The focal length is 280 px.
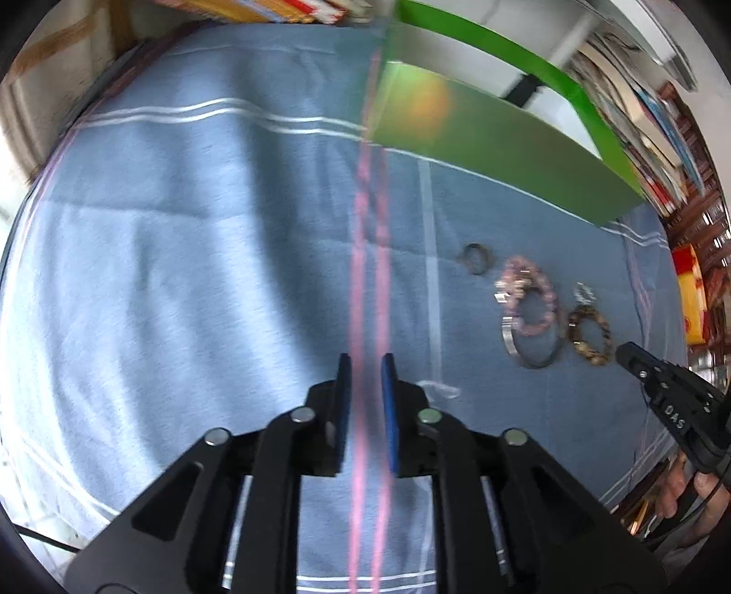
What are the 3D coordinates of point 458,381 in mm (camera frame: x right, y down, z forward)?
(55, 53, 153)

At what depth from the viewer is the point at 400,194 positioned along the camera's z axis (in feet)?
0.593

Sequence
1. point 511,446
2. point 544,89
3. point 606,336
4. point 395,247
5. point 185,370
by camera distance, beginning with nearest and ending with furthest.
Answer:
point 511,446 < point 185,370 < point 395,247 < point 606,336 < point 544,89

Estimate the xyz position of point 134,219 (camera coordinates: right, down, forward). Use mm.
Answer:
(-156, -48, 137)

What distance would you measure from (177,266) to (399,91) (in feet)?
0.552

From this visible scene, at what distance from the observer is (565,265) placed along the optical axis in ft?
0.658

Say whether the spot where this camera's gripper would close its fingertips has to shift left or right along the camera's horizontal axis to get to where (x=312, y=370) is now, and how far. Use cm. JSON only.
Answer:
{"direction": "left", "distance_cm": 2.7}

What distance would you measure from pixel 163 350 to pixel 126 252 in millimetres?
71

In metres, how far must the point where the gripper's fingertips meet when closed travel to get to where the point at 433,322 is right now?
0.052

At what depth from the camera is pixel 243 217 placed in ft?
0.494

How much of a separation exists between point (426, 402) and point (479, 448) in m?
0.027

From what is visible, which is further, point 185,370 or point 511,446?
point 185,370

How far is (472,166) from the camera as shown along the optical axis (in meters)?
0.197

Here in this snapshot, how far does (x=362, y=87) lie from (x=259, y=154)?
0.404ft

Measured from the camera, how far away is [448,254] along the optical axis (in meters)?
0.175

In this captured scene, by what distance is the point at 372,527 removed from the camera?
4.63 inches

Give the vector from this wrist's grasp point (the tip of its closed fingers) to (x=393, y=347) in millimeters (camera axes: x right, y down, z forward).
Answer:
(15, -3, 21)

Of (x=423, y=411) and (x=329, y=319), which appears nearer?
(x=423, y=411)

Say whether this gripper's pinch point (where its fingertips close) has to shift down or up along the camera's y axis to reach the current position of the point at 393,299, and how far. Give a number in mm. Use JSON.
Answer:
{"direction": "up", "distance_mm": 30}

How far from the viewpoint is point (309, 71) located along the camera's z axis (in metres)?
0.203

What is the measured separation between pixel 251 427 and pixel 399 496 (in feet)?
0.296

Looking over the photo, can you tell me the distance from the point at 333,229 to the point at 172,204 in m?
0.111

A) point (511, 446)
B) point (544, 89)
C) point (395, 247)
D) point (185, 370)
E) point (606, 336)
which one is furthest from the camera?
point (544, 89)

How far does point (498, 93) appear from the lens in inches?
10.23

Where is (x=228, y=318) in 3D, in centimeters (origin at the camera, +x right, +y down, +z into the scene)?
(-7.3, 1.5, 13.6)

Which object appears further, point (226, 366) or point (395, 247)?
point (395, 247)

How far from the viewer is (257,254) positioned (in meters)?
0.147
